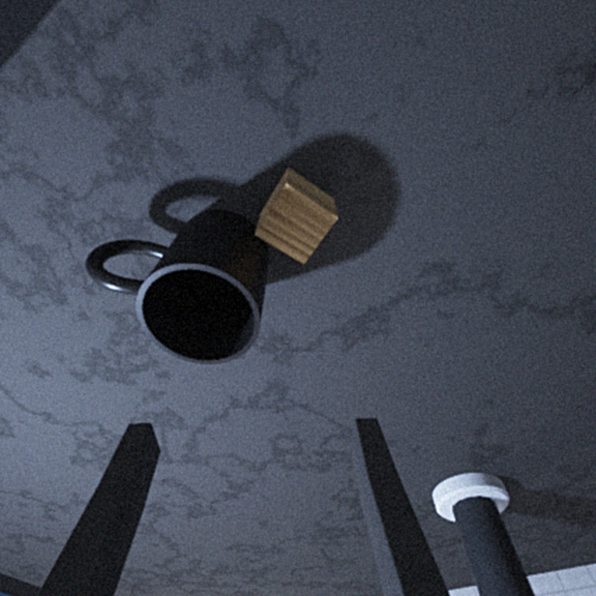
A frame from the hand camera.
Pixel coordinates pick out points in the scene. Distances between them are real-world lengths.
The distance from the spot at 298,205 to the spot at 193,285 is 11.3 cm.
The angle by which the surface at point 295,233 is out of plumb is 90°.
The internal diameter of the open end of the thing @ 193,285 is 6.6 cm.
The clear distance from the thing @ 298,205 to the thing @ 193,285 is 0.8 cm.
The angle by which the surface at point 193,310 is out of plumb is 0°.
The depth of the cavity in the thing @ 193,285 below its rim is 8.0 cm.
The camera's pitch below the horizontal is 58°.
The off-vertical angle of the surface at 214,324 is 0°.
